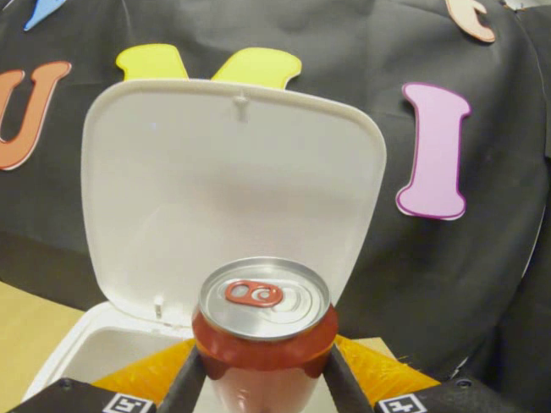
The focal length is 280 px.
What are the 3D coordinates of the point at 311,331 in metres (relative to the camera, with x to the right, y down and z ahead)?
(0.015, 0.056, 0.096)

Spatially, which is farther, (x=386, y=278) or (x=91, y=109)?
(x=386, y=278)

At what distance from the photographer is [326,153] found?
0.16m

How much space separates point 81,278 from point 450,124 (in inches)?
33.40

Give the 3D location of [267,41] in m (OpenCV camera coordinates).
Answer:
(-0.013, -0.353, 0.419)

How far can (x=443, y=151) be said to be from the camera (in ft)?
1.45

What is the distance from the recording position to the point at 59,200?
42.3 cm

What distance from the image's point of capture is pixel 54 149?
0.41 meters

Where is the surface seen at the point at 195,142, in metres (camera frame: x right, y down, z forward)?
(-0.046, -0.042, 0.148)

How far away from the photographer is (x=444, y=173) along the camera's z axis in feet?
1.47

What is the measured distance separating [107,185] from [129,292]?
9.4 centimetres

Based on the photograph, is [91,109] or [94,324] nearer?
[91,109]

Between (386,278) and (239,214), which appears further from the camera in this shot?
(386,278)

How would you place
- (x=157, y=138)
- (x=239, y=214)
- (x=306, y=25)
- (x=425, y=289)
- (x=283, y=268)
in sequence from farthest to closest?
(x=425, y=289) > (x=306, y=25) > (x=239, y=214) > (x=157, y=138) > (x=283, y=268)

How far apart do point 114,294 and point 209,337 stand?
0.13 m

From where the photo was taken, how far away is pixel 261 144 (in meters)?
0.15

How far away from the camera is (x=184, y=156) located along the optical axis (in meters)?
0.15

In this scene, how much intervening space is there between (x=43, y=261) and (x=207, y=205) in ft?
1.89

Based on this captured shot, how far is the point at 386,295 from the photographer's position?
1.729 feet

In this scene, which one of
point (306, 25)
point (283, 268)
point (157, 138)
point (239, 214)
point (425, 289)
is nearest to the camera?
point (283, 268)

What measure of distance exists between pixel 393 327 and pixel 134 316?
60.3 centimetres

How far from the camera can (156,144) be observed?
14.4 cm

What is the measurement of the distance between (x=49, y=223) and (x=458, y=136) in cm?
87.3
